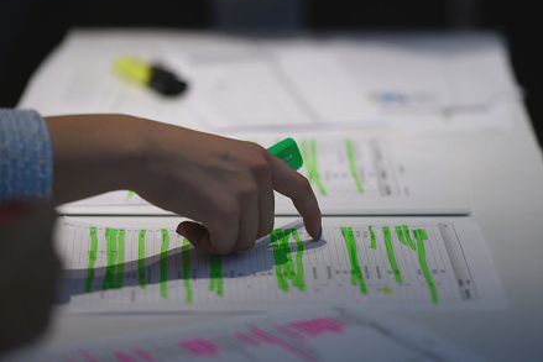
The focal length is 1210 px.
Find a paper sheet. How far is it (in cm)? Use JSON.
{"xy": [280, 266], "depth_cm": 90.4}
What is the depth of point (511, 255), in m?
0.93
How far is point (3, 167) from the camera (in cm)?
83.5
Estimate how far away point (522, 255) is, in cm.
93.4
